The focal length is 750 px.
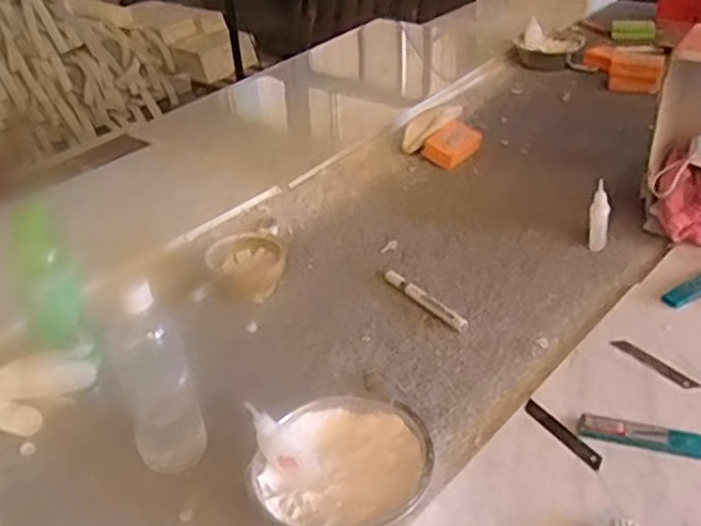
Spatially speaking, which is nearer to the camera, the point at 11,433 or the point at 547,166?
the point at 11,433

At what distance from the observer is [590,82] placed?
1.424 metres

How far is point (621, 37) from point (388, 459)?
1295 millimetres

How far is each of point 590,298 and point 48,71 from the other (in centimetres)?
229.3

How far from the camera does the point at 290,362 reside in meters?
0.821

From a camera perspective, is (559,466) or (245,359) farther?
(245,359)

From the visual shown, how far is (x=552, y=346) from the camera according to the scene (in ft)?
2.702

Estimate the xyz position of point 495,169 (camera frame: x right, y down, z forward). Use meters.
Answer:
(0.230, -0.149, 1.181)

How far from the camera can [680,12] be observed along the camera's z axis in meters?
1.561

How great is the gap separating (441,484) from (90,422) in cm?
35.9

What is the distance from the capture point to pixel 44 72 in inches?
102.38

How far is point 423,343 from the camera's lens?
0.833 metres

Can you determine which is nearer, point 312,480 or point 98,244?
point 312,480

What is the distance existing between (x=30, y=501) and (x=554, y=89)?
1.132 m

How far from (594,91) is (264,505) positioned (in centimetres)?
104.2

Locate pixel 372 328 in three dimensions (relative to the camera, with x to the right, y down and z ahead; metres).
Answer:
(0.025, 0.076, 0.858)

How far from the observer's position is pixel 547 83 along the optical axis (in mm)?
1436

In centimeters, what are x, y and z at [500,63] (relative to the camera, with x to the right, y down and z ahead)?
(30.7, -40.7, 151.5)

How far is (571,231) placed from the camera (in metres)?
1.011

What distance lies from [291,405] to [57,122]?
2222 millimetres

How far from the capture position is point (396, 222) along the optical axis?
1056mm

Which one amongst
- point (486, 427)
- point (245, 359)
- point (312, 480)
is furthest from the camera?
point (245, 359)

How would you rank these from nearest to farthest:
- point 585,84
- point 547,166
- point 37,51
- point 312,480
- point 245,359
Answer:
point 312,480
point 245,359
point 547,166
point 585,84
point 37,51
